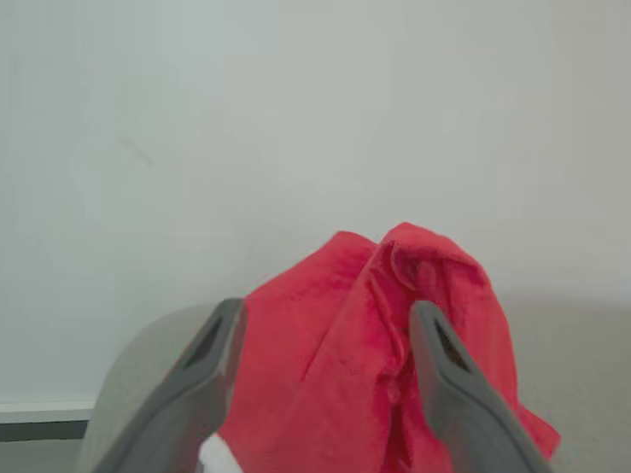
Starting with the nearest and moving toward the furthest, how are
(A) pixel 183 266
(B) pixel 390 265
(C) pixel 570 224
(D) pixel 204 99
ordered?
(B) pixel 390 265
(D) pixel 204 99
(A) pixel 183 266
(C) pixel 570 224

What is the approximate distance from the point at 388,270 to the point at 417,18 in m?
0.358

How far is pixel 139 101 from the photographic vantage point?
0.418 m

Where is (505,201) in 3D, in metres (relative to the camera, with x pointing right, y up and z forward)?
(0.247, 0.046, 0.543)

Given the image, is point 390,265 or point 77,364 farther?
point 77,364

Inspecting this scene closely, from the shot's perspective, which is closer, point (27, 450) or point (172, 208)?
point (172, 208)

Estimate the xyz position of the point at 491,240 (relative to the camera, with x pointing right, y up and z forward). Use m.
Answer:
(0.241, -0.005, 0.566)

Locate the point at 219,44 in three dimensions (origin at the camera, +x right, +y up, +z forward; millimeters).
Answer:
(-90, 178, 411)

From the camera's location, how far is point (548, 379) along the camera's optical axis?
12.60 inches

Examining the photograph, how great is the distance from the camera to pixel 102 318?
0.511 m

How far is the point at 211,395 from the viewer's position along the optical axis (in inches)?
3.16

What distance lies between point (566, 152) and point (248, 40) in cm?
40.5

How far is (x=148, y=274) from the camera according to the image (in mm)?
496

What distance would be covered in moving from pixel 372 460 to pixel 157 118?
0.385m

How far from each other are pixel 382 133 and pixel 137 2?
0.858ft

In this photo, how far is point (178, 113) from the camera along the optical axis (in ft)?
1.410

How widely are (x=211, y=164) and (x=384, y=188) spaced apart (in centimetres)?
20.0

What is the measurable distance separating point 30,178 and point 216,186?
0.592ft

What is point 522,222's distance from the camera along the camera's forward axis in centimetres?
56.2

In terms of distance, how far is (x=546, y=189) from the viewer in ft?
1.790

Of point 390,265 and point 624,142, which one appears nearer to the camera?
point 390,265

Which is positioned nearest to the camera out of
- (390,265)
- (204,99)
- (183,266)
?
(390,265)

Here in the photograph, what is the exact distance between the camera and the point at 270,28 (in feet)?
1.357
